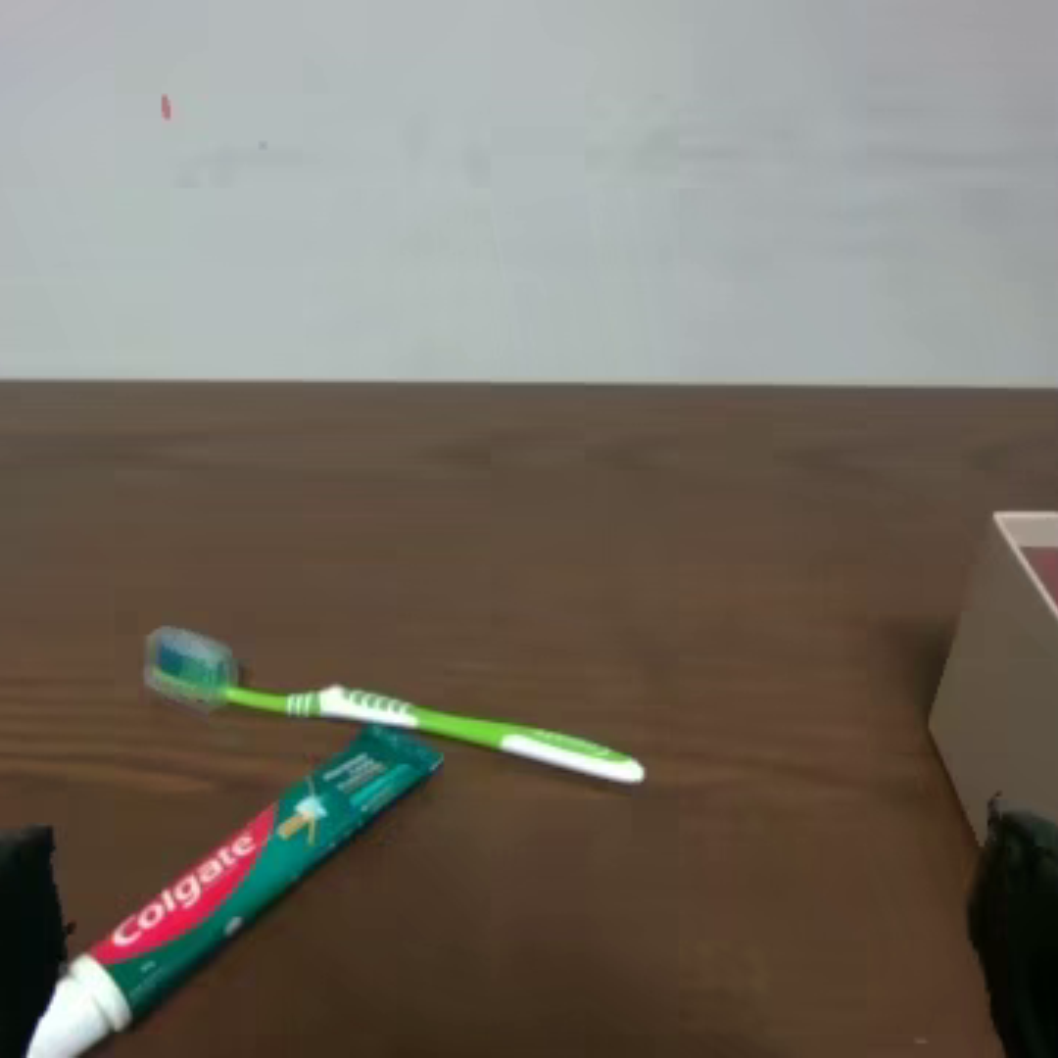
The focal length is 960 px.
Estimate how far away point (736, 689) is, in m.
0.37
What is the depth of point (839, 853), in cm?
30.2
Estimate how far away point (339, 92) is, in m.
0.53
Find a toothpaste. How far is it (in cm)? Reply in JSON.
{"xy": [116, 983], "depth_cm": 24.6}
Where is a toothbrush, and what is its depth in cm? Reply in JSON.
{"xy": [186, 659], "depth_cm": 35.5}
